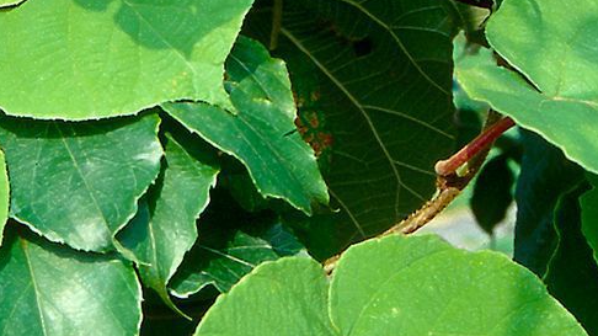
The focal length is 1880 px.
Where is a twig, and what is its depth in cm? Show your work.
Pixel: (449, 180)
Edge pixels: (325, 270), (512, 121)
Size in pixels = sqrt((512 - 325)^2 + (270 - 121)^2) = 239 px
Actual size ≈ 7.8 cm
Distance = focal length * actual size / size in pixels = 1880 * 7.8 / 239 = 61.4 cm
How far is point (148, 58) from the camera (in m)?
0.553
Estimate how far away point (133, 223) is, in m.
0.562
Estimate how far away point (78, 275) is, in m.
0.555
